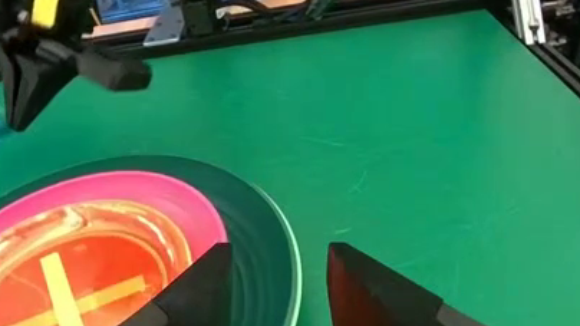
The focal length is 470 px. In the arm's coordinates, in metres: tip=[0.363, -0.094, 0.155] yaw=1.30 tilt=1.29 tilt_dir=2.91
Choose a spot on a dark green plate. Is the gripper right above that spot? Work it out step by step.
Dark green plate: pixel (267, 263)
Going straight down, the gripper lands: below the picture
Gap right in the picture ≈ -0.008 m
Gap up in the picture ≈ 0.115 m
Picture right, in the arm's axes = (cos(yaw), sin(yaw)) = (cos(1.30), sin(1.30)) = (0.267, 0.964)
Picture up, in the arm's axes = (-sin(yaw), cos(yaw)) = (-0.964, 0.267)
Move = gap right × picture right + gap up × picture up = -0.008 × (0.267, 0.964) + 0.115 × (-0.964, 0.267) = (-0.113, 0.023) m
New position = tip + move = (0.363, -0.094) + (-0.113, 0.023) = (0.250, -0.071) m
Distance to move = √((-0.113)² + 0.023²) = 0.115 m
Lined up (within 0.02 m)? 0.115 ≥ 0.02, so no
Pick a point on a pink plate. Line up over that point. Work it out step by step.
Pink plate: pixel (155, 190)
Going straight down, the gripper lands: below the picture
Gap right in the picture ≈ -0.080 m
Gap up in the picture ≈ 0.176 m
Picture right, in the arm's axes = (cos(yaw), sin(yaw)) = (cos(1.30), sin(1.30)) = (0.267, 0.964)
Picture up, in the arm's axes = (-sin(yaw), cos(yaw)) = (-0.964, 0.267)
Move = gap right × picture right + gap up × picture up = -0.080 × (0.267, 0.964) + 0.176 × (-0.964, 0.267) = (-0.191, -0.030) m
New position = tip + move = (0.363, -0.094) + (-0.191, -0.030) = (0.172, -0.124) m
Distance to move = √((-0.191)² + (-0.030)²) = 0.193 m
Already lined up (within 0.02 m)? 0.193 ≥ 0.02, so no
